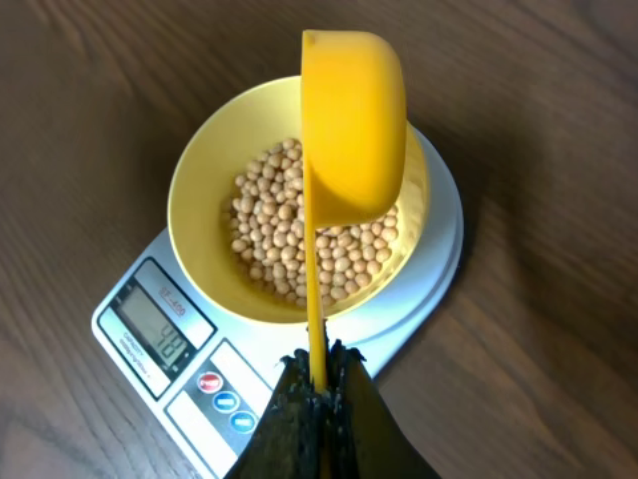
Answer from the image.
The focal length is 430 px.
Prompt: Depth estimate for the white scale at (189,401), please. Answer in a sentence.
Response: In this image, the depth of the white scale at (189,401) is roughly 239 mm.

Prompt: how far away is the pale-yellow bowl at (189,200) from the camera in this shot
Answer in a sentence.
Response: Seen from the camera, the pale-yellow bowl at (189,200) lies at a depth of 209 mm.

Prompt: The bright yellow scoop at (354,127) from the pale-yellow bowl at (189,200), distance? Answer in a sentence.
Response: The actual distance between the bright yellow scoop at (354,127) and the pale-yellow bowl at (189,200) is close to 120 mm.

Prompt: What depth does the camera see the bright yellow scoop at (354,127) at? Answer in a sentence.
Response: The camera sees the bright yellow scoop at (354,127) at a depth of 114 mm.

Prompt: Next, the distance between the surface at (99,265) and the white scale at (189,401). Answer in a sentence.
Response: The surface at (99,265) and the white scale at (189,401) sit about 122 mm from each other.

